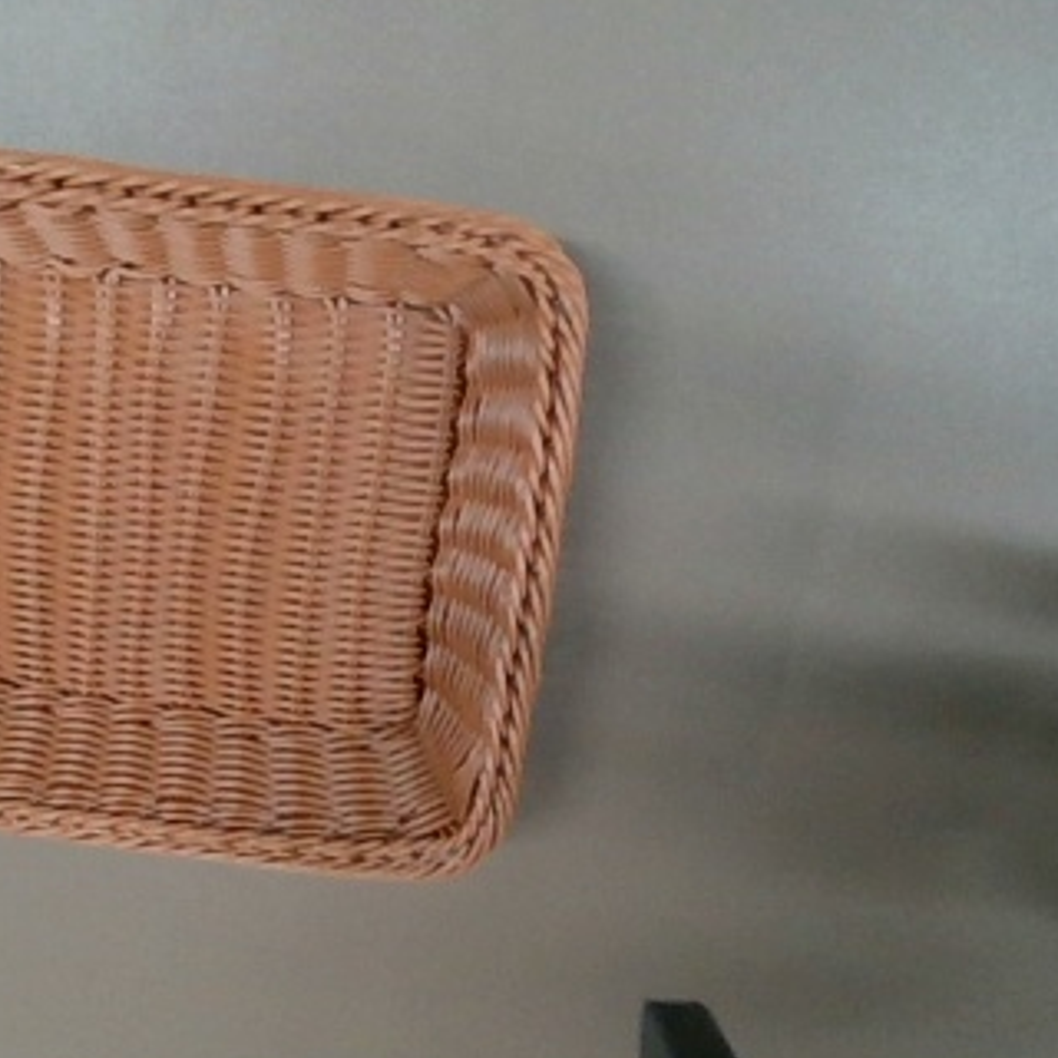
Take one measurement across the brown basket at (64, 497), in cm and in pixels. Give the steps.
Real size: about 24.6 cm
Edge pixels: (6, 827), (91, 165)
Apparent size = sqrt((91 - 6)^2 + (827 - 165)^2) = 667 px
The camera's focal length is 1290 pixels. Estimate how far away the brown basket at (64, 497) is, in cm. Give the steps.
Distance = focal length * real size / apparent size = 1290 * 24.6 / 667 = 47.6 cm
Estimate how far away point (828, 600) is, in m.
0.52
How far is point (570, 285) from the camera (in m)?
0.42
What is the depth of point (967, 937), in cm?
55.9
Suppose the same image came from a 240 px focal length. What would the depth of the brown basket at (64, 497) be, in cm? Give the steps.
Distance = focal length * real size / apparent size = 240 * 24.6 / 667 = 8.9 cm
